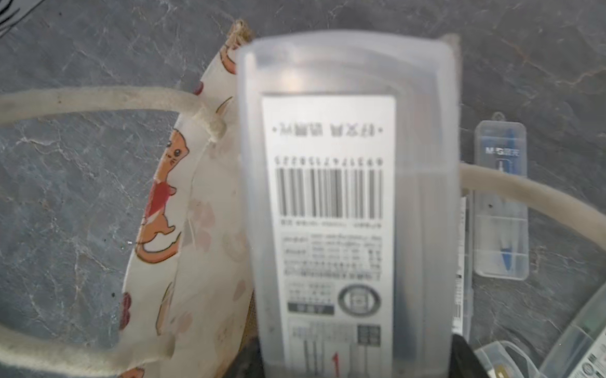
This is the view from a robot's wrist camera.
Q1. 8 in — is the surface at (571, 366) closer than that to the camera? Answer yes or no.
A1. No

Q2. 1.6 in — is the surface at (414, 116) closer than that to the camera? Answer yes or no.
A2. No

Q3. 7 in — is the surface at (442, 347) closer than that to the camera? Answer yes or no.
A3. Yes

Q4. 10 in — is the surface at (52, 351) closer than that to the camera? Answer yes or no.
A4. Yes

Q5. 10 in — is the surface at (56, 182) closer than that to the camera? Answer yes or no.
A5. No

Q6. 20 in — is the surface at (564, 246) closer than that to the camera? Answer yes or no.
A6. Yes

